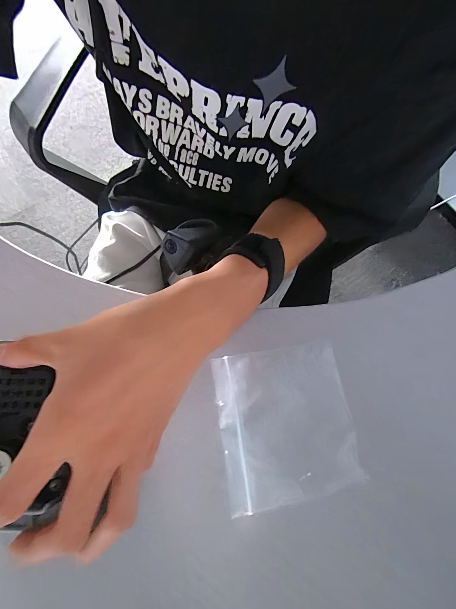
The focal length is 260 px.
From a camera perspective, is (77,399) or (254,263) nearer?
(77,399)

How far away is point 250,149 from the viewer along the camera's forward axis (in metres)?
0.26

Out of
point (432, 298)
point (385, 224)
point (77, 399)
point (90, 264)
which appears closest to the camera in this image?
point (77, 399)

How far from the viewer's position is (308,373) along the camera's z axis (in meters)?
0.21

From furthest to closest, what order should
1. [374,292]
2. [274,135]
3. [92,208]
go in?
[92,208], [374,292], [274,135]

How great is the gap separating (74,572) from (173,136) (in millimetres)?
369

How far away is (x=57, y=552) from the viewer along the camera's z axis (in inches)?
5.30

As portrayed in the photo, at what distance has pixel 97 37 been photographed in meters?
0.20

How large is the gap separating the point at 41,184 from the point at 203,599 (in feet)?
4.98

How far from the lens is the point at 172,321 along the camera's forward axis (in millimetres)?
147

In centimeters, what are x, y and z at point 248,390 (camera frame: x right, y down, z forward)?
(1.6, 6.9, 21.1)

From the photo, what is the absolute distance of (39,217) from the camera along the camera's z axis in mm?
1169

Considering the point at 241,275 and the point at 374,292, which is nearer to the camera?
the point at 241,275

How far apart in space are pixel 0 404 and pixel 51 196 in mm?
1342

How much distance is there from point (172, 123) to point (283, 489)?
1.093 ft

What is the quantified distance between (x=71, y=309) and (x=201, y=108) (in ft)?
0.68

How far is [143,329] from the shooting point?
14.0 centimetres

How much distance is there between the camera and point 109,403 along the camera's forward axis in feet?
0.44

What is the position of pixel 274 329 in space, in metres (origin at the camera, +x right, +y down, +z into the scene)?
(0.041, 0.021, 0.229)

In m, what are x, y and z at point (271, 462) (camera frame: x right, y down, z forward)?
(0.032, 0.118, 0.196)

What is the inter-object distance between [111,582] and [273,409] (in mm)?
161

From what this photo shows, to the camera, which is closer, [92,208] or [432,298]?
[432,298]

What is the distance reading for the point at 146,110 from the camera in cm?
24.8
